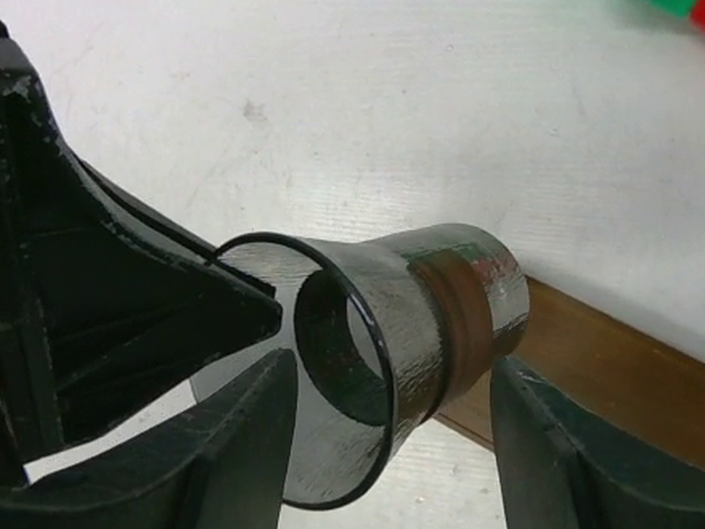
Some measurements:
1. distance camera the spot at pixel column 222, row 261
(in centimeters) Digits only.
19.4
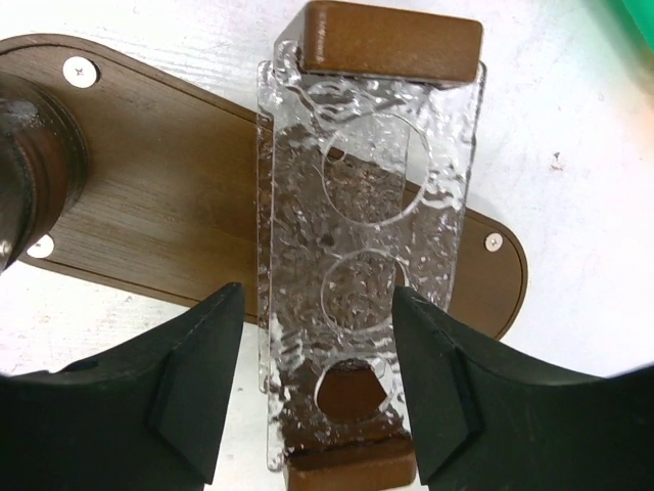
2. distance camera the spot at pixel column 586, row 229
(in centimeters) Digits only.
28.6
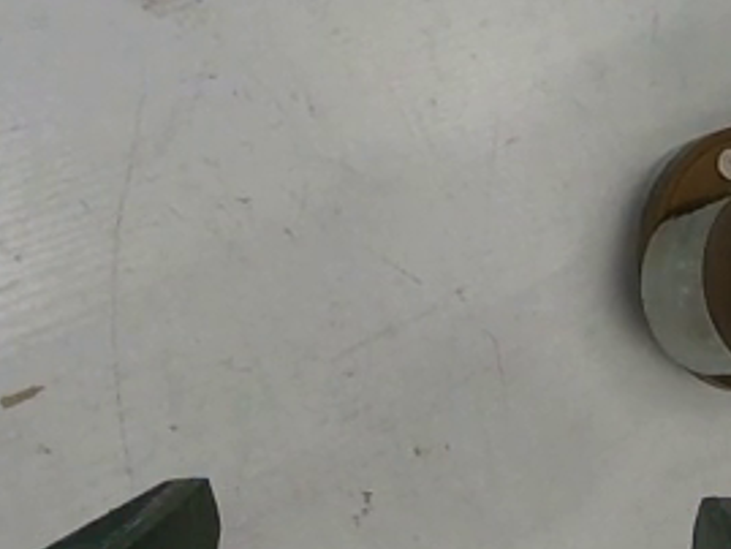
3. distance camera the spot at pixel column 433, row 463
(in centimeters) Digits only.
36.6
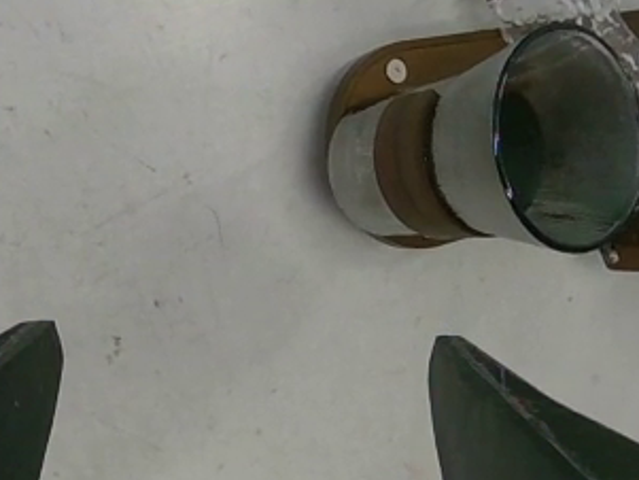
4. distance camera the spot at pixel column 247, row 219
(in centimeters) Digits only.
38.5
